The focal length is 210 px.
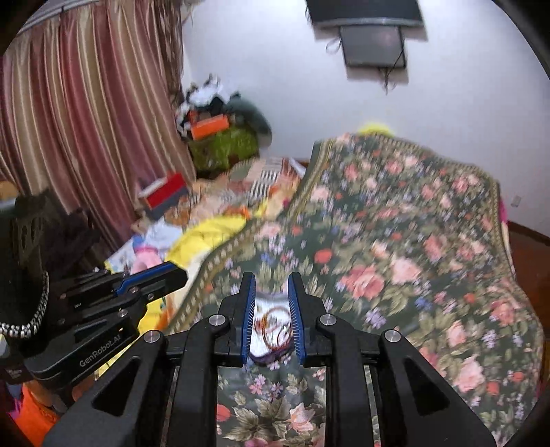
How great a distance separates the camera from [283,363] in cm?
22.2

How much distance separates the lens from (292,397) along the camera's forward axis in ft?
0.607

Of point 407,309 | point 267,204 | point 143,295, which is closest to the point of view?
point 143,295

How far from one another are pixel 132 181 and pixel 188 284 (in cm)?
148.4

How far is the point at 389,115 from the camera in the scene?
1.070 metres

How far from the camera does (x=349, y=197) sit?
0.561m

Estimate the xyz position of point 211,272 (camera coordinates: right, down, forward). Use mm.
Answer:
(-99, 78, 359)

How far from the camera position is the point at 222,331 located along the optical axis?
0.073 m

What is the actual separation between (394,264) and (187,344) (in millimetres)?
311

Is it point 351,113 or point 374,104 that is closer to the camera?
point 374,104

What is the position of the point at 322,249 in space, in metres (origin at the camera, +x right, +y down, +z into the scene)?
(0.087, 0.035, 0.331)

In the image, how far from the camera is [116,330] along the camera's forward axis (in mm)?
85

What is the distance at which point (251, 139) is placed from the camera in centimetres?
167.7

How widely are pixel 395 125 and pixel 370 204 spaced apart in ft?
3.250

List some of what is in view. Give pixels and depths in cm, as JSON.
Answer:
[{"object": "round white dish", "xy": [264, 337], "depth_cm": 22.8}, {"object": "red box", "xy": [165, 192], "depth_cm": 108.5}, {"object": "floral bedspread", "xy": [395, 240], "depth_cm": 33.5}]

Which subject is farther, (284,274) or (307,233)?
(307,233)

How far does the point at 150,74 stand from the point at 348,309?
6.706 feet

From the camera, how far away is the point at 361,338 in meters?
0.068
